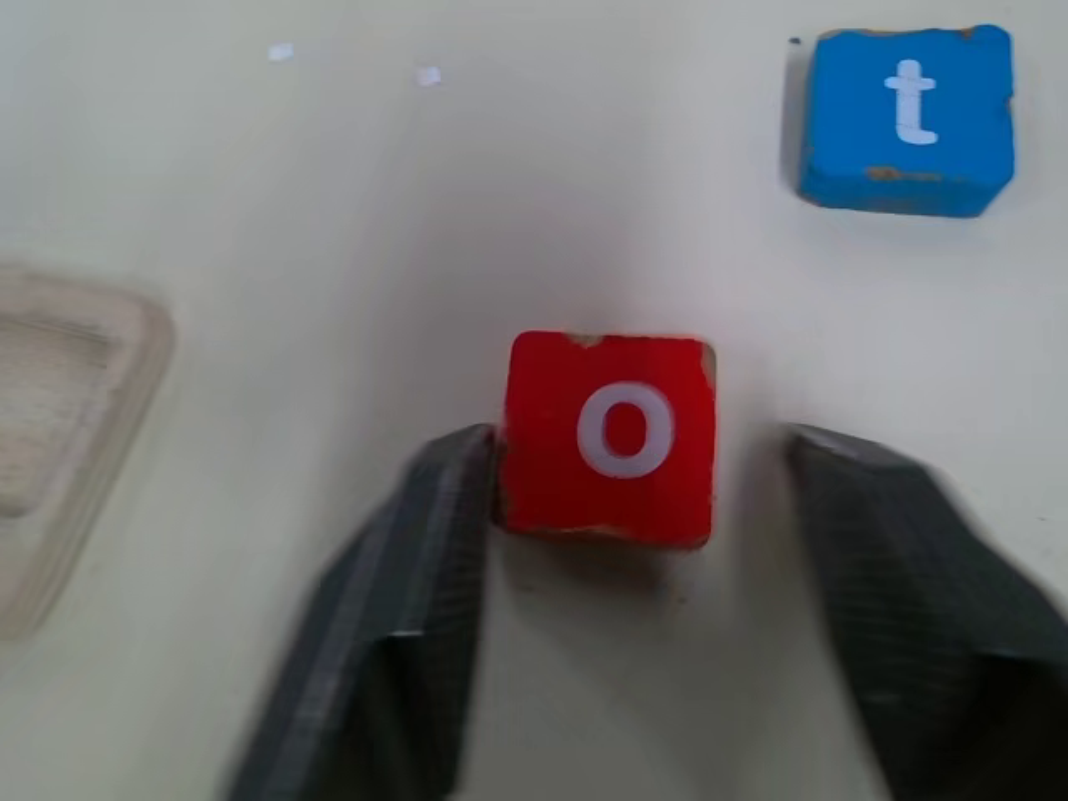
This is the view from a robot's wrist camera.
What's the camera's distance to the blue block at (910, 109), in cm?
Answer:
10.8
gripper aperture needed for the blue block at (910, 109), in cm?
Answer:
3.1
